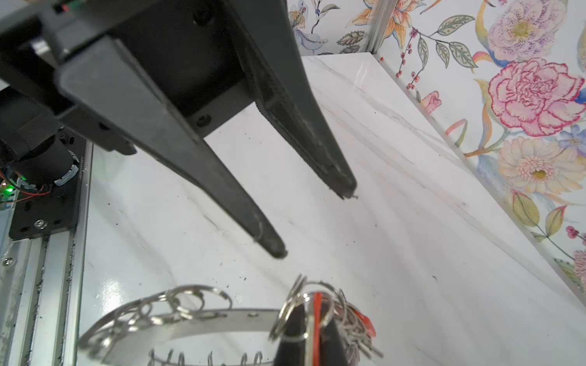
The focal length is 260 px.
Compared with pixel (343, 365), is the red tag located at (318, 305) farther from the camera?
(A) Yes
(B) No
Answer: (A)
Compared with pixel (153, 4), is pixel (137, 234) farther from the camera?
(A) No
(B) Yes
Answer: (B)
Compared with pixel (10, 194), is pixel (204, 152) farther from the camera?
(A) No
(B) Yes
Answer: (A)
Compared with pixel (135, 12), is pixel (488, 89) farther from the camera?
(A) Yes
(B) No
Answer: (A)
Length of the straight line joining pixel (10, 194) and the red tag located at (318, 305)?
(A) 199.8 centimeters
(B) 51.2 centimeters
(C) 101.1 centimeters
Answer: (B)
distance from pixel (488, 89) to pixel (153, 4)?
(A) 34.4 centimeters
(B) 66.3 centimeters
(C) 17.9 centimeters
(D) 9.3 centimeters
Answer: (B)
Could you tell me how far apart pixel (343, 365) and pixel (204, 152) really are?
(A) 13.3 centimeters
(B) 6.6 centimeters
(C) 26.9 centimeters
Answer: (B)
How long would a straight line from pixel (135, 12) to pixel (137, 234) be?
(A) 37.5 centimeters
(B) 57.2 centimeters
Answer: (A)
